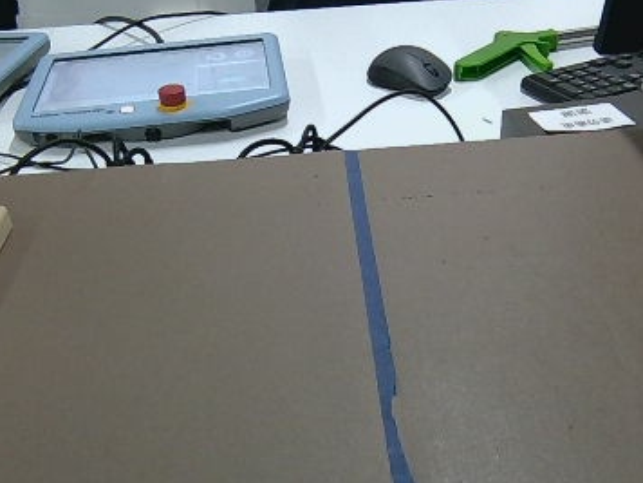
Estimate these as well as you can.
The point at (356, 228) vs the point at (454, 18): is the first one nearer the camera?
yes
The point at (93, 274) vs the point at (461, 156): is the first one nearer the camera?
yes
The point at (241, 411) vs the point at (190, 279): is the first one nearer the camera?
yes
Looking at this photo, what's the depth of the point at (423, 85)? Tell me briefly.
95.3 cm or so.
Between the point at (356, 228) and the point at (241, 411), how far is it? Tell me briefly.
~17.3 cm
